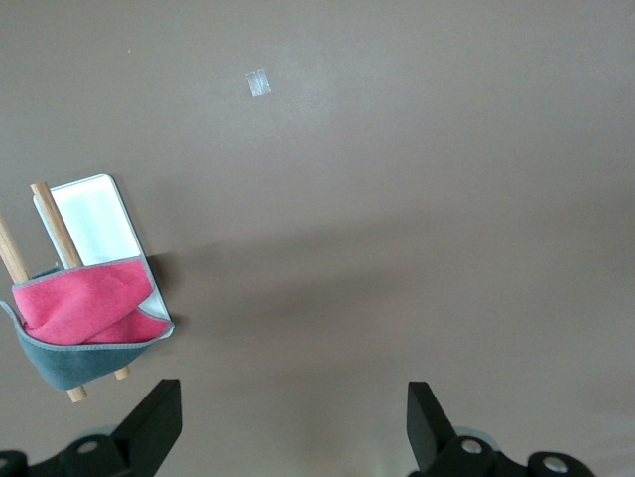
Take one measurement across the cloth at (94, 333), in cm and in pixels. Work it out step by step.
Real size ≈ 12.6 cm
Edge pixels: (66, 270), (112, 371)
Apparent size = sqrt((112 - 66)^2 + (371 - 270)^2) = 111 px
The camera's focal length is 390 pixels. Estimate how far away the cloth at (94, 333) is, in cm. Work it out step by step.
Distance = focal length * real size / apparent size = 390 * 12.6 / 111 = 44.3 cm
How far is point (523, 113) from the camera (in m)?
0.507
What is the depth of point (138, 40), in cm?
47.2
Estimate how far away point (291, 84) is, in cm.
48.9
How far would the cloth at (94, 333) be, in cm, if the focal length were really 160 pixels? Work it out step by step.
Distance = focal length * real size / apparent size = 160 * 12.6 / 111 = 18.2 cm
